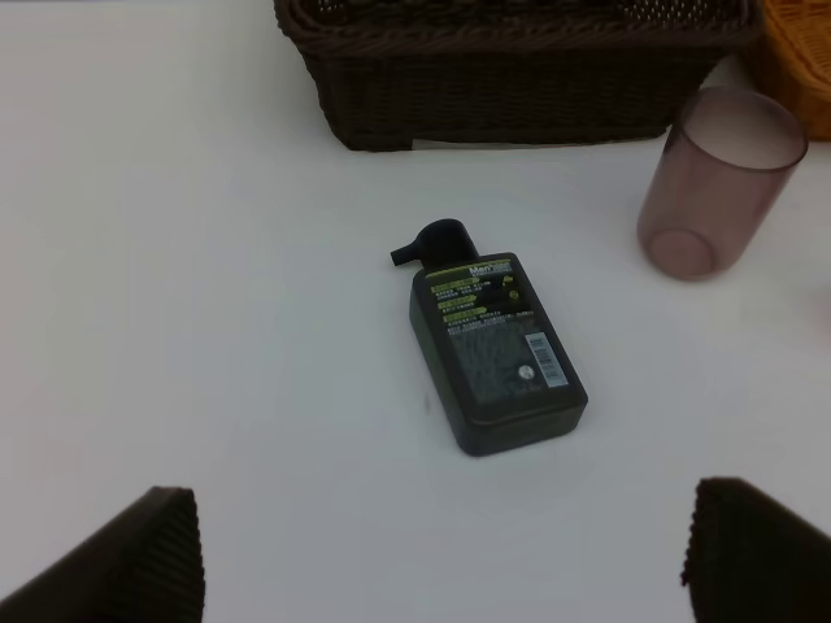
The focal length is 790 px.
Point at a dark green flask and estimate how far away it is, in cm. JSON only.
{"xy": [494, 352], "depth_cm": 39.5}
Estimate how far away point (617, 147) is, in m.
0.556
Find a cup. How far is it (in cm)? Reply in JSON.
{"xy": [717, 183], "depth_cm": 41.2}
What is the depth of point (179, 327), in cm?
43.8
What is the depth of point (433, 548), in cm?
37.0
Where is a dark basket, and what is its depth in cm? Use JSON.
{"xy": [518, 91], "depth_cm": 49.5}
